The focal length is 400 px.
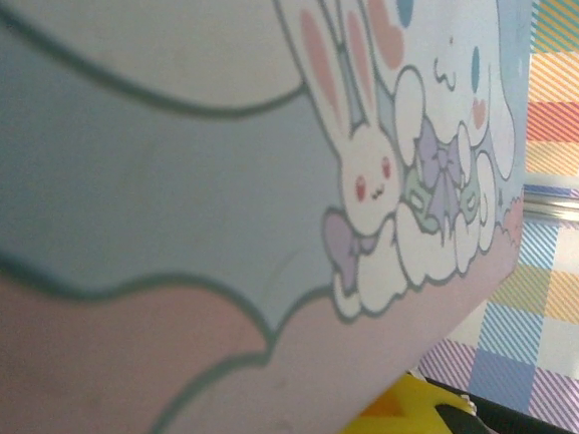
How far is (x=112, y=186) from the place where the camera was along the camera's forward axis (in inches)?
1.55

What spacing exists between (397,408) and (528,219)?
838 mm

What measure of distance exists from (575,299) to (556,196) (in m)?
0.188

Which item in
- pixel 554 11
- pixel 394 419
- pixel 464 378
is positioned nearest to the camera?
pixel 394 419

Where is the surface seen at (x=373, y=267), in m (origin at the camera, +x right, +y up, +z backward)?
(0.014, -0.008, -0.066)

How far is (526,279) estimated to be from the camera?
0.736m

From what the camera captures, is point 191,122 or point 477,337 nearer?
point 191,122

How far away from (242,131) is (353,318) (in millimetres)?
33

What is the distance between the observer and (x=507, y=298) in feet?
2.399

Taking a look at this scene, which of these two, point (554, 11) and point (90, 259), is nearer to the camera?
point (90, 259)

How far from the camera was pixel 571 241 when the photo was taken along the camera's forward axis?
0.742m

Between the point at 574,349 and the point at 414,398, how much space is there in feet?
2.506

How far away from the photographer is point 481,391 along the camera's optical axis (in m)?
0.672

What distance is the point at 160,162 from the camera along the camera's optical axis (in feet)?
0.139

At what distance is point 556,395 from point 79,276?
793 mm

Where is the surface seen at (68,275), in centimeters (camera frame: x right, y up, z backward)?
(-2.1, -0.6, -3.7)

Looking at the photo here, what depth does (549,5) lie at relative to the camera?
463mm

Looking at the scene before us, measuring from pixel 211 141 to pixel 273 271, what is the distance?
1.9 cm

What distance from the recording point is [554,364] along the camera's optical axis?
0.656 metres

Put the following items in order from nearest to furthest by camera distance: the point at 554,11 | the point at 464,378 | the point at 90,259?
the point at 90,259 < the point at 554,11 < the point at 464,378

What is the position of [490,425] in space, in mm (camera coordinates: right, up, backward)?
(237, -247, -473)

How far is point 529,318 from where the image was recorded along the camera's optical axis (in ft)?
2.306
